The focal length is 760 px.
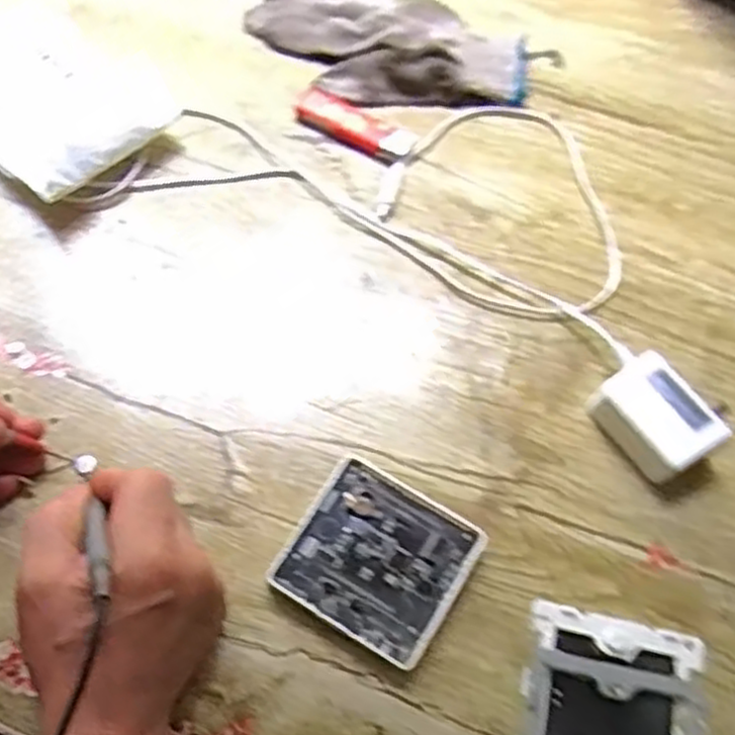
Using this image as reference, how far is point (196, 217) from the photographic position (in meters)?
0.50

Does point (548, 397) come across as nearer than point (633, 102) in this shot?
Yes

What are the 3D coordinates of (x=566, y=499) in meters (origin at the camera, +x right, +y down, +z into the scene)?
(0.109, 0.081, 0.443)

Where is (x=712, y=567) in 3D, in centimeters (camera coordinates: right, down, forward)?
(18.4, 11.6, 43.4)

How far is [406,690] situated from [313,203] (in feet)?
1.02

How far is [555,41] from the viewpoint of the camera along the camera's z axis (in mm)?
625

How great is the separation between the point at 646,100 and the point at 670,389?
252 millimetres

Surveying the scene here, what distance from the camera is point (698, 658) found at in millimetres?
377

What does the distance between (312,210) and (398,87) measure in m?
0.12

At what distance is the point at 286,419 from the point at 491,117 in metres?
0.27

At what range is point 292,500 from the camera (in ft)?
1.37

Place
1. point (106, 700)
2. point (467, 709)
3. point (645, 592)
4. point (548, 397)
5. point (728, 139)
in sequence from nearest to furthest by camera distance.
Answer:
point (106, 700) < point (467, 709) < point (645, 592) < point (548, 397) < point (728, 139)

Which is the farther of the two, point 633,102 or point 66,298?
point 633,102

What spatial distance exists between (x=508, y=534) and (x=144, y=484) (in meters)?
0.20

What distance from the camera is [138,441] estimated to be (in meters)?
0.42

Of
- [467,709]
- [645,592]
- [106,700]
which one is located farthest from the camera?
[645,592]

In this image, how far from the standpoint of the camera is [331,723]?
0.36 meters

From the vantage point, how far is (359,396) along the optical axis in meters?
0.45

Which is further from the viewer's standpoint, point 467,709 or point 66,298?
point 66,298

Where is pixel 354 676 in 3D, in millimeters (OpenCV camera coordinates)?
(-8, 162, 372)

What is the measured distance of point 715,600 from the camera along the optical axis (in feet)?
1.39

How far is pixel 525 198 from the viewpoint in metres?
0.55

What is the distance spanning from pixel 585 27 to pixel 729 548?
1.303 feet
